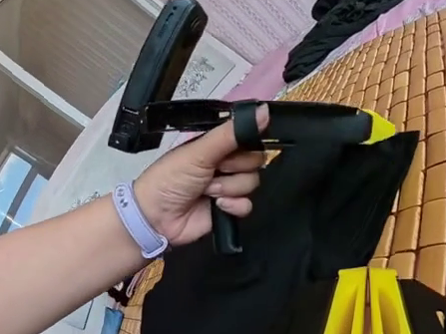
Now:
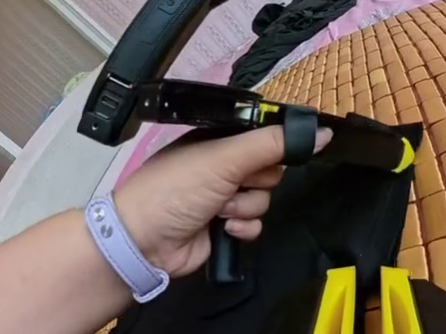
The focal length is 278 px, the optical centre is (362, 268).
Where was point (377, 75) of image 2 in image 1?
[402, 78]
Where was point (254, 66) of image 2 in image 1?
[307, 57]
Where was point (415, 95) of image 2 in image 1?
[425, 103]
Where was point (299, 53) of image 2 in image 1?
[348, 46]
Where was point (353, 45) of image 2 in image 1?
[393, 42]
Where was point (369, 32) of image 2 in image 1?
[410, 29]
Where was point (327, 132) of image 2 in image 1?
moved
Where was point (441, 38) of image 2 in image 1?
out of view
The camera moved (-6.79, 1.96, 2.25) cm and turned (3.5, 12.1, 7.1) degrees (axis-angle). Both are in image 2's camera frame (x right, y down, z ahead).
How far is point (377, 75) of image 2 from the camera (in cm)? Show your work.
Match in image 1: (402, 78)
Lens distortion: too large to triangulate
Depth ~ 31.7 cm
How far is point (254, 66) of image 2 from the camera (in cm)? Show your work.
Match in image 1: (307, 57)
Lens distortion: too large to triangulate
Depth ~ 55.5 cm
